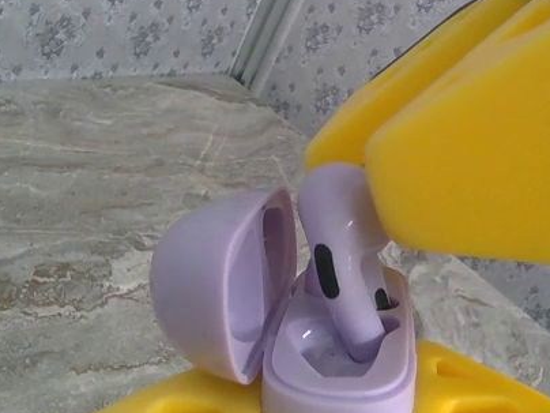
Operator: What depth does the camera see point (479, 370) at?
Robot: The picture puts point (479, 370) at a depth of 7.6 cm.
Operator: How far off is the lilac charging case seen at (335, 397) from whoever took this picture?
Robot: Along the camera's viewing axis, the lilac charging case seen at (335, 397) is 6.2 cm out.
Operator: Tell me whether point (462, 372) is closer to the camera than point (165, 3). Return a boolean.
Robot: true
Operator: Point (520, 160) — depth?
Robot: Point (520, 160) lies at roughly 5.7 cm from the camera.
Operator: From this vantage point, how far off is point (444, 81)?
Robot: From where the picture was taken, point (444, 81) is about 6.4 cm away.
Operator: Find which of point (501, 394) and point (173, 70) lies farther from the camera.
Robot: Checking point (501, 394) against point (173, 70), the farther from the camera turns out to be point (173, 70).
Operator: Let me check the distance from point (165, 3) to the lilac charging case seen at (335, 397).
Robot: Taking depth into account, point (165, 3) and the lilac charging case seen at (335, 397) are 63.7 cm apart.
